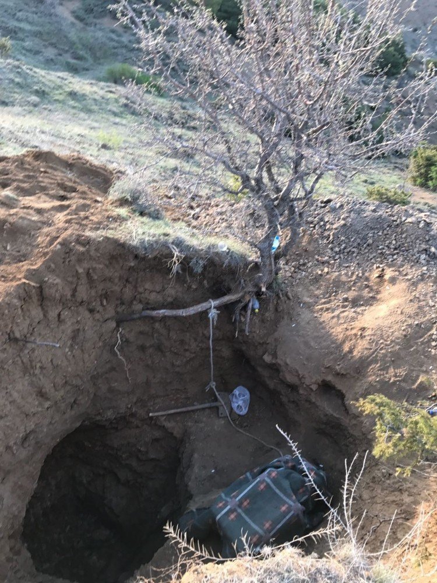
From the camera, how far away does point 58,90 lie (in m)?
10.5

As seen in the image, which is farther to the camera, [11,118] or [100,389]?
[11,118]

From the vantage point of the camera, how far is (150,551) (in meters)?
5.34

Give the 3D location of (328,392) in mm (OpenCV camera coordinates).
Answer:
(1128, 1027, 5160)

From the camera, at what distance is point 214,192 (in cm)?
676

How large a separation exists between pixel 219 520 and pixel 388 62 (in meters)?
15.3

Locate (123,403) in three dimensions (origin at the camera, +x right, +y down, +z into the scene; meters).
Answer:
(-1.05, 1.23, 5.55)

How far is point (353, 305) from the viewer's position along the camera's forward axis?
5297 mm

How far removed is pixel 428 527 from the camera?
366 cm

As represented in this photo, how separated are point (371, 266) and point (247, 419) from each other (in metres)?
2.22

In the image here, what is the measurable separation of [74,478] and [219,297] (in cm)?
292

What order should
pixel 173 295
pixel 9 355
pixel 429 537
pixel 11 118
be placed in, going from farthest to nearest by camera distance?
pixel 11 118, pixel 173 295, pixel 9 355, pixel 429 537

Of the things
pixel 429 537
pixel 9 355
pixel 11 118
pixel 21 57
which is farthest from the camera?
pixel 21 57

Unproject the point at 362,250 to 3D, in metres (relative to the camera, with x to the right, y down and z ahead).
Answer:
(1.63, -0.47, 5.75)

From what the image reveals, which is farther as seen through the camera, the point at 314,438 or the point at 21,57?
the point at 21,57

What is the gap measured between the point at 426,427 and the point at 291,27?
3422 millimetres

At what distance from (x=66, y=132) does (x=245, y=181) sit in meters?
4.16

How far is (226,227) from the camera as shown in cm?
567

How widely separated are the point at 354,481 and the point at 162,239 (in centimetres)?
289

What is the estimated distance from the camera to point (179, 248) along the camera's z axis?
506 centimetres

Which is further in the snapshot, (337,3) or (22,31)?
(22,31)

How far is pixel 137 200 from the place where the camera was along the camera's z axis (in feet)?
18.1

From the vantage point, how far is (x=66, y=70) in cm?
1338
